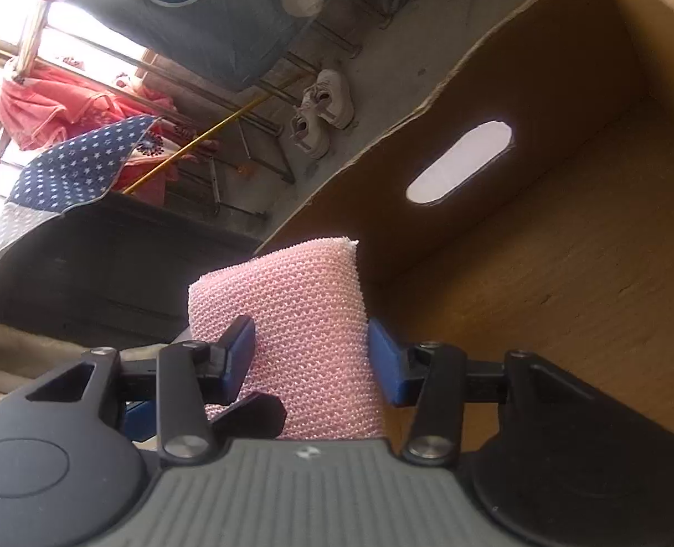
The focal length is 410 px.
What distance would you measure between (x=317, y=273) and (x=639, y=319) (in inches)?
6.99

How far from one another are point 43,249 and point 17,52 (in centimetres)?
106.9

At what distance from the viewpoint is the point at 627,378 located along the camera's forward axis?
0.179 m

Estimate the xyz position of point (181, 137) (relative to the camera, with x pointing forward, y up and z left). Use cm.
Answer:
(144.7, 51.4, 59.1)

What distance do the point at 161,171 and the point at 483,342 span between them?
1.435 metres

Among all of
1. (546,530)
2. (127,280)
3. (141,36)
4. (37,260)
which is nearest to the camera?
(546,530)

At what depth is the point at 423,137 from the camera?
0.702 feet

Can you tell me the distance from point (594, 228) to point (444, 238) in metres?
0.111

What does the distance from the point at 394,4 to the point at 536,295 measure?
1.204 meters

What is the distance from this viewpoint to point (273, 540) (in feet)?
0.143

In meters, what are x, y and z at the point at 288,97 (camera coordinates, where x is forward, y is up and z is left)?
(1.371, 0.624, 0.169)

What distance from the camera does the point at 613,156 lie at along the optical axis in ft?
0.676

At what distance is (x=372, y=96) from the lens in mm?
1124

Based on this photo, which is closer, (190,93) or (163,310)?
(163,310)

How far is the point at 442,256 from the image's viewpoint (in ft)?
0.993

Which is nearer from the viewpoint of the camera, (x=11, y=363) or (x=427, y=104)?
(x=427, y=104)

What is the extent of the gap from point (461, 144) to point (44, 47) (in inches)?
59.88

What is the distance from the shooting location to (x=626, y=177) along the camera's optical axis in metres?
0.199

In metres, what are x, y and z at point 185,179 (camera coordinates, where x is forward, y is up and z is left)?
(1.472, 0.351, 0.575)

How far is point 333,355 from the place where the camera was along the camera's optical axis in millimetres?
135

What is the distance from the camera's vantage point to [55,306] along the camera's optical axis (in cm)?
64.6

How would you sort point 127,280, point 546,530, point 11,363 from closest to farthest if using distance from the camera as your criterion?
point 546,530
point 11,363
point 127,280

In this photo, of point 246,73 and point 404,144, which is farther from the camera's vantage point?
point 246,73
